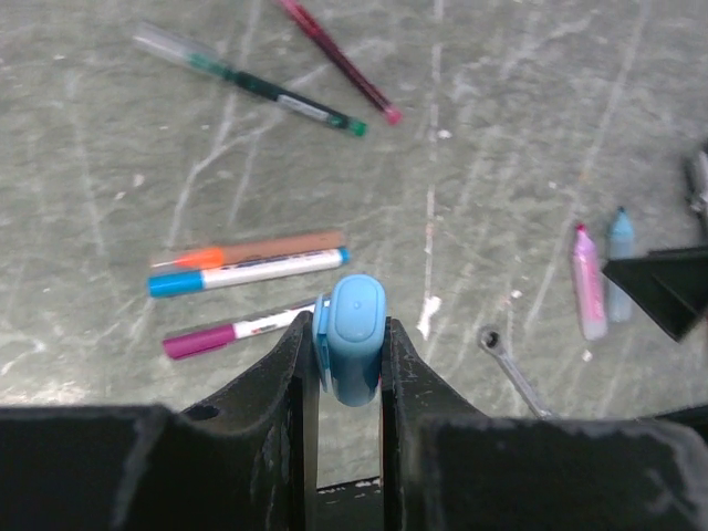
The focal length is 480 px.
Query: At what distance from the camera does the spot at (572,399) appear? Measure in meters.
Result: 0.423 m
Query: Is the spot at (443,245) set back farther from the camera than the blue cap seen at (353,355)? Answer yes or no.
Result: Yes
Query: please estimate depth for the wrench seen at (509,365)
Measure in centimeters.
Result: 38.8 cm
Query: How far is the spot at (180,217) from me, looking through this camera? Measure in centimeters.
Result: 28.6 cm
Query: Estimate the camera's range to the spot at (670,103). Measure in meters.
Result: 0.430 m
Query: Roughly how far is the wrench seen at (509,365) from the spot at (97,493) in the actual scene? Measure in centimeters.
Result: 39.1 cm
